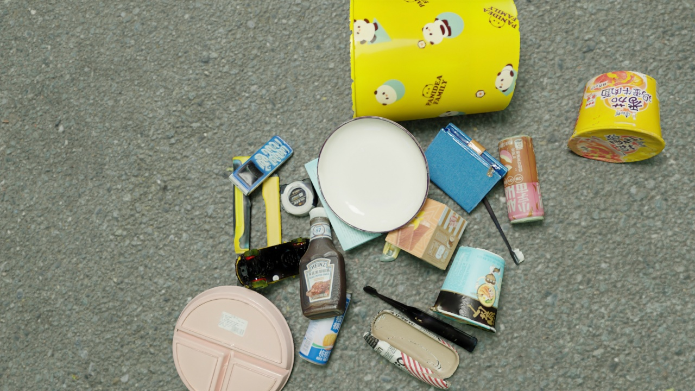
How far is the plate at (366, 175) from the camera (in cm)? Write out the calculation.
Edges: (373, 116), (373, 232)
True span: about 19.1 cm
Apparent span = 232 - 116 = 116 px
Focal length: about 500 px
Distance = focal length * true span / apparent span = 500 * 19.1 / 116 = 82.3 cm
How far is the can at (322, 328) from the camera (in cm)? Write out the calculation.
Edges: (348, 291), (321, 365)
True span: about 13.8 cm
Apparent span = sqrt((348 - 321)^2 + (365 - 291)^2) = 79 px
Distance = focal length * true span / apparent span = 500 * 13.8 / 79 = 87.3 cm
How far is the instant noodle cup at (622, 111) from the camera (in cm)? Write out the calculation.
Edges: (567, 143), (665, 143)
True span: about 16.0 cm
Apparent span = 665 - 567 = 98 px
Distance = focal length * true span / apparent span = 500 * 16.0 / 98 = 81.6 cm
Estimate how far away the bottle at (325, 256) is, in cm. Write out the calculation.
Edges: (319, 207), (324, 318)
True span: about 19.4 cm
Apparent span = sqrt((324 - 319)^2 + (318 - 207)^2) = 111 px
Distance = focal length * true span / apparent span = 500 * 19.4 / 111 = 87.4 cm
